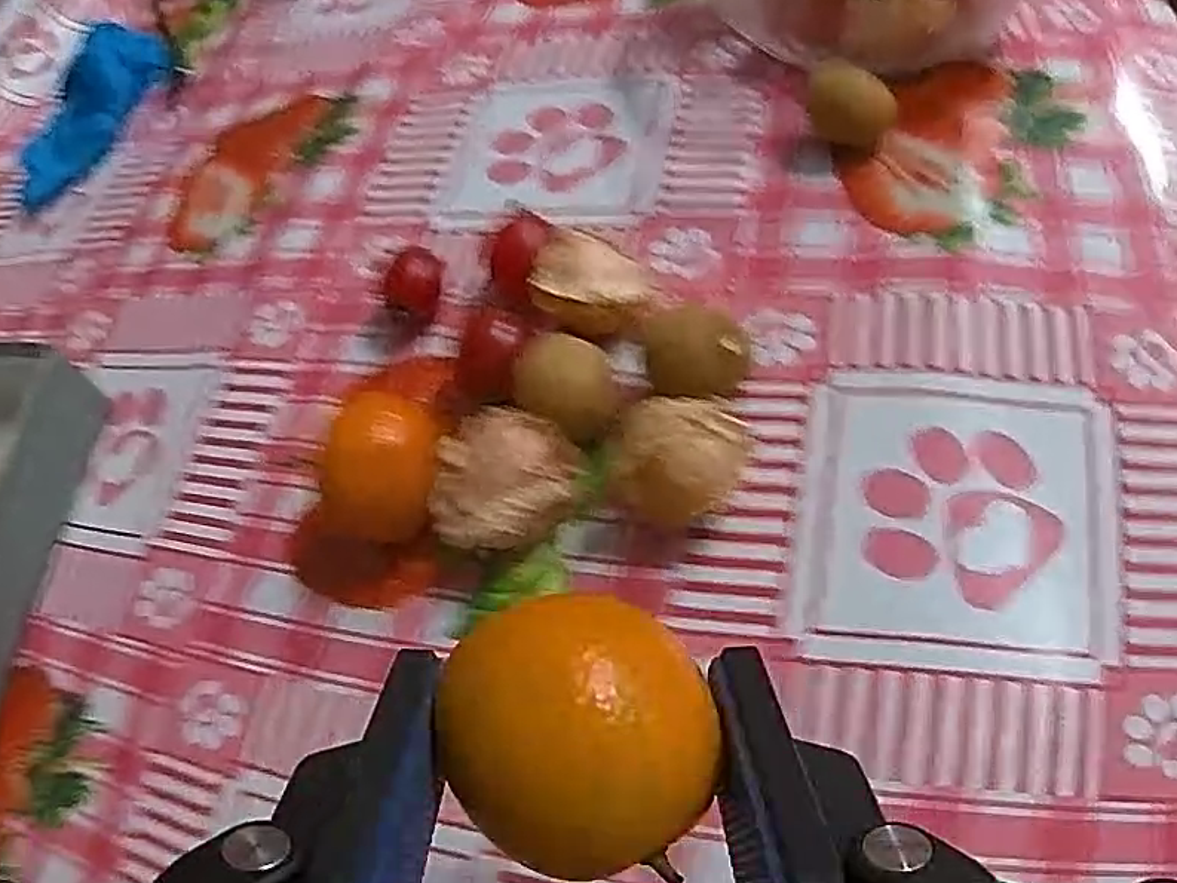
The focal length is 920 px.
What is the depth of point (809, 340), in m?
0.226
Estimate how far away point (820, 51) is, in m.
0.258
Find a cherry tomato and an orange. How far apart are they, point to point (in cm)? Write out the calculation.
Cherry tomato: at (490, 339), depth: about 22.9 cm
Orange: at (581, 739), depth: about 9.2 cm
Difference in the image plane: about 6.1 cm
Depth difference = 22.9 - 9.2 = 13.7 cm
Total distance = sqrt(difference in the image plane^2 + depth difference^2) = sqrt(6.1^2 + 13.7^2) = 15.0 cm
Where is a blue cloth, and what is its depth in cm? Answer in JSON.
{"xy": [119, 64], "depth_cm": 38.2}
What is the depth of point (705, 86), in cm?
28.6
